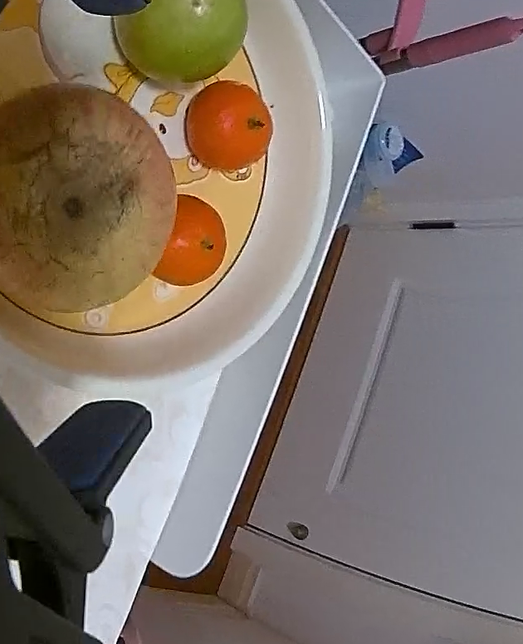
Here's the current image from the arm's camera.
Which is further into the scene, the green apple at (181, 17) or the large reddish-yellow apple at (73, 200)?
green apple

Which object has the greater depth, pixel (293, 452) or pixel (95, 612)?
pixel (293, 452)

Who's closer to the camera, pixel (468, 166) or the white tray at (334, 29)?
white tray at (334, 29)

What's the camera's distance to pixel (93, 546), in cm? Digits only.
9.1

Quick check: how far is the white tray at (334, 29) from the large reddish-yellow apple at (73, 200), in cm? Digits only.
18.4

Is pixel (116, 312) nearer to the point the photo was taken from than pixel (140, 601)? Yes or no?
Yes.

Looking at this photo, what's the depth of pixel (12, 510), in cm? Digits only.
7.3

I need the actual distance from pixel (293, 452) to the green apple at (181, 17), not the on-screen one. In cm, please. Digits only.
126.7

